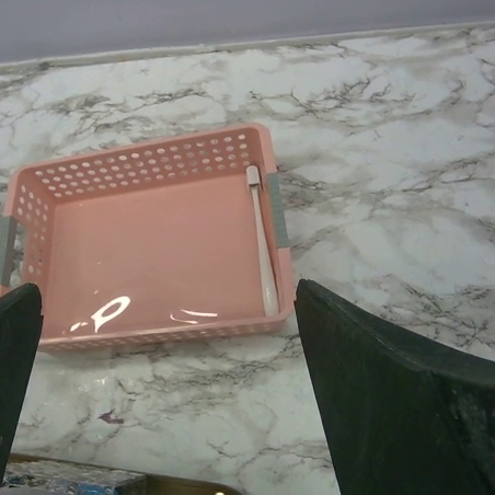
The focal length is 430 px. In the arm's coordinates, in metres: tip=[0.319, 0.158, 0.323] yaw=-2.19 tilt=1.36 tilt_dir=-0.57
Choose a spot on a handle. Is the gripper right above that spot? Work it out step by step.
Handle: at (8, 223)
Spot straight below the gripper: (254, 397)
Offset right in the image ≈ -0.242 m
Offset up in the image ≈ 0.175 m
Image right, in the arm's axes = (cos(yaw), sin(yaw)) = (cos(-2.19), sin(-2.19)) = (-0.580, -0.814)
Image up, in the arm's axes = (-sin(yaw), cos(yaw)) = (0.814, -0.580)
Move = offset right · image right + offset up · image up = -0.242 · (-0.580, -0.814) + 0.175 · (0.814, -0.580) = (0.283, 0.095) m
New position = tip + move = (0.319, 0.158) + (0.283, 0.095) = (0.602, 0.253) m
Distance to move = √(0.283² + 0.095²) = 0.299 m
Lined up (within 0.02 m)? 0.299 ≥ 0.02, so no
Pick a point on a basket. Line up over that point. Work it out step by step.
Basket: at (141, 253)
Spot straight below the gripper: (254, 397)
Offset right in the image ≈ -0.117 m
Offset up in the image ≈ 0.163 m
Image right, in the arm's axes = (cos(yaw), sin(yaw)) = (cos(-2.19), sin(-2.19)) = (-0.580, -0.814)
Image up, in the arm's axes = (-sin(yaw), cos(yaw)) = (0.814, -0.580)
Move = offset right · image right + offset up · image up = -0.117 · (-0.580, -0.814) + 0.163 · (0.814, -0.580) = (0.201, 0.001) m
New position = tip + move = (0.319, 0.158) + (0.201, 0.001) = (0.520, 0.159) m
Distance to move = √(0.201² + 0.001²) = 0.201 m
Lined up already (within 0.02 m)? 0.201 ≥ 0.02, so no
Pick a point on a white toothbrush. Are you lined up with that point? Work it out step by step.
White toothbrush: at (271, 302)
Spot straight below the gripper: (254, 397)
Offset right in the image ≈ 0.025 m
Offset up in the image ≈ 0.089 m
Image right, in the arm's axes = (cos(yaw), sin(yaw)) = (cos(-2.19), sin(-2.19)) = (-0.580, -0.814)
Image up, in the arm's axes = (-sin(yaw), cos(yaw)) = (0.814, -0.580)
Move = offset right · image right + offset up · image up = 0.025 · (-0.580, -0.814) + 0.089 · (0.814, -0.580) = (0.058, -0.072) m
New position = tip + move = (0.319, 0.158) + (0.058, -0.072) = (0.377, 0.086) m
Distance to move = √(0.058² + (-0.072)²) = 0.092 m
Lined up (within 0.02 m)? 0.092 ≥ 0.02, so no
